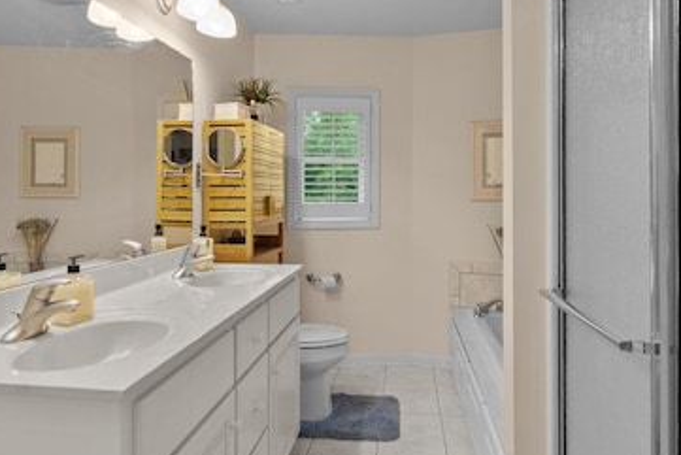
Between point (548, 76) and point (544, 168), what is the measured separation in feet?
0.86

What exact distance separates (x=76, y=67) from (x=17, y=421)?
1.15m

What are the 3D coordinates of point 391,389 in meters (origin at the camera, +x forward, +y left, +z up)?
(3.24, -0.31, -0.97)

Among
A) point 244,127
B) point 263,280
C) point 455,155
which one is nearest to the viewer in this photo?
point 263,280

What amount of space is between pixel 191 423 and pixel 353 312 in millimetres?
2456

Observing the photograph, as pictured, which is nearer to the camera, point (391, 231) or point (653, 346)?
point (653, 346)

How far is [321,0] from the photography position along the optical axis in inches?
113

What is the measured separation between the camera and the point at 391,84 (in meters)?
3.52

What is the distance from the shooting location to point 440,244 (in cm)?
356

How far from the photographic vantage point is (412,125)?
3.54m

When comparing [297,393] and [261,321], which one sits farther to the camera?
[297,393]

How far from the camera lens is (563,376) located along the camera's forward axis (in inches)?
56.9

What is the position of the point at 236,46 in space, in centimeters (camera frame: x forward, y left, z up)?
(313, 64, 113)

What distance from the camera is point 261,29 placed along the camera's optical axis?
133 inches

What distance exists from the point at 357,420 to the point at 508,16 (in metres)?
2.11

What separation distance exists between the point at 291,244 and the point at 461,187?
4.00 feet

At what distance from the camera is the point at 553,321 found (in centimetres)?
147

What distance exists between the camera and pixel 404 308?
11.9 feet

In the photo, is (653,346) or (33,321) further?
(33,321)

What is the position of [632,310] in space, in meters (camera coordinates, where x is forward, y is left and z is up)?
(1.05, -0.58, -0.16)

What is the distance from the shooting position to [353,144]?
3.57m

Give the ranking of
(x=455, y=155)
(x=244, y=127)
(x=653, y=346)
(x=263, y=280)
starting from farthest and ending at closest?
(x=455, y=155)
(x=244, y=127)
(x=263, y=280)
(x=653, y=346)

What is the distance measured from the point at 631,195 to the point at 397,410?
2.18 metres
